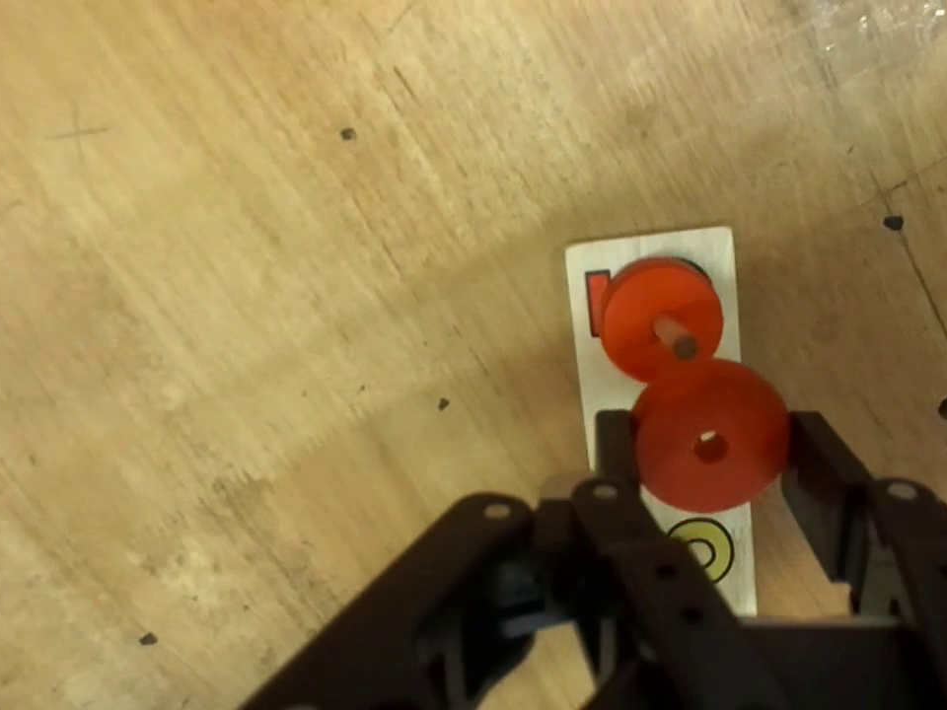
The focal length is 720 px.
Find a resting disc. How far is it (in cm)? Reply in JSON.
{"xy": [637, 306], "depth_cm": 22.4}
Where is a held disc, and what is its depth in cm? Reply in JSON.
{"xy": [720, 484], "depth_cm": 16.6}
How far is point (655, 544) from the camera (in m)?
0.103
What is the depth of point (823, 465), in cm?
14.2
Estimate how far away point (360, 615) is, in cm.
9.4
